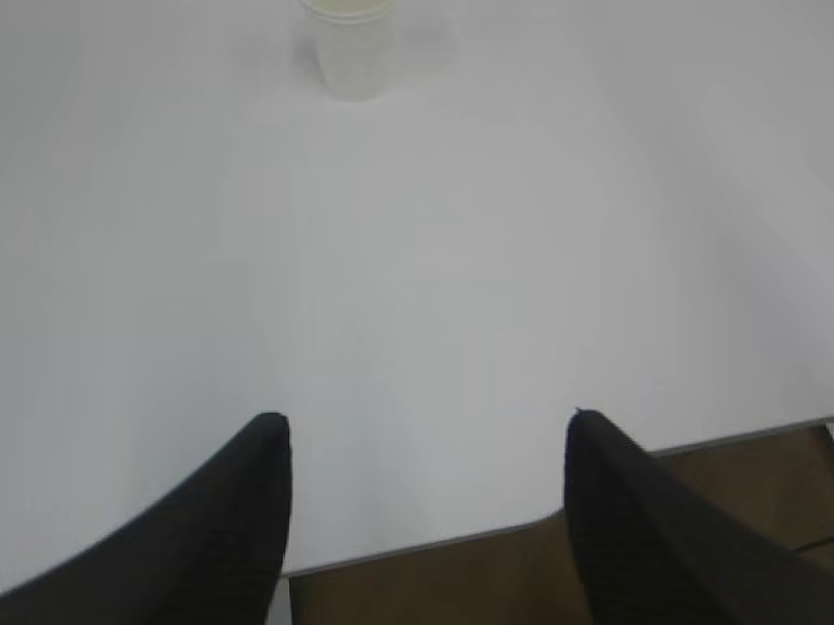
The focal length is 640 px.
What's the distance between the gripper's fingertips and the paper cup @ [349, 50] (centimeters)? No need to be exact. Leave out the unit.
41
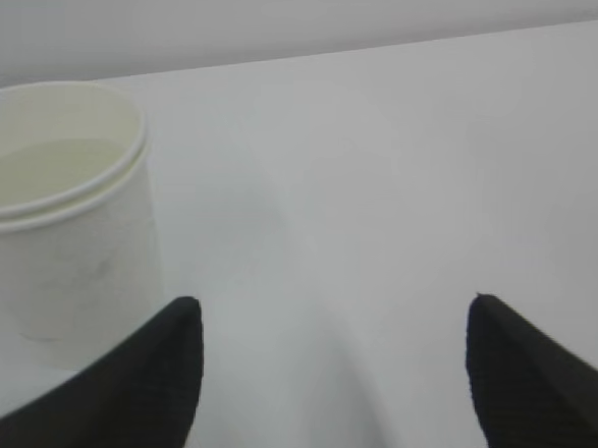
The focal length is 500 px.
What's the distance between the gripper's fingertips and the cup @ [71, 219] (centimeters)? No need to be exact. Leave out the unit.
8
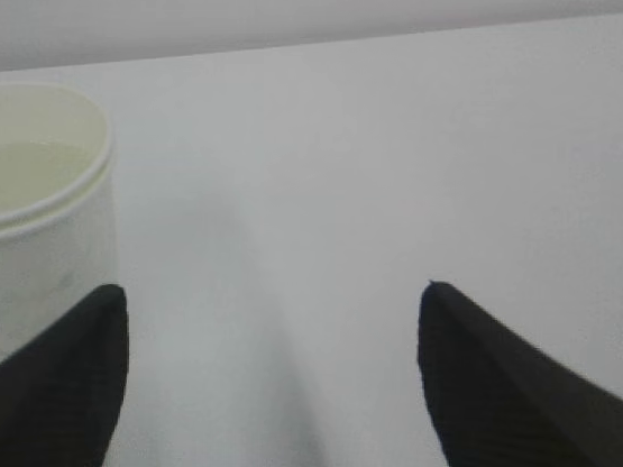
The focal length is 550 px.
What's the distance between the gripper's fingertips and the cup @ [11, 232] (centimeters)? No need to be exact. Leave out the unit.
8
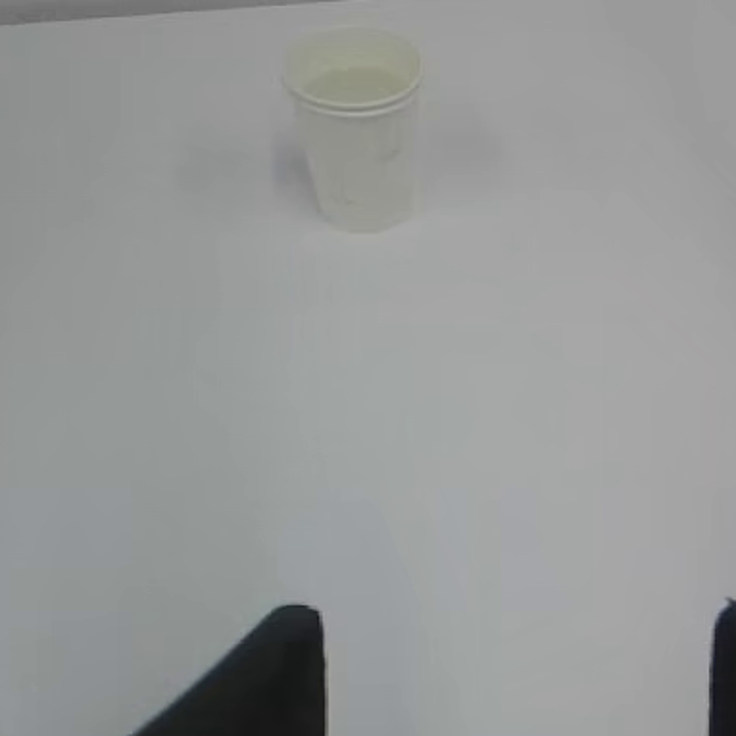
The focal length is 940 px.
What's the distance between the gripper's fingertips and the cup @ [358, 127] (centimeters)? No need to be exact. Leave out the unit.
40
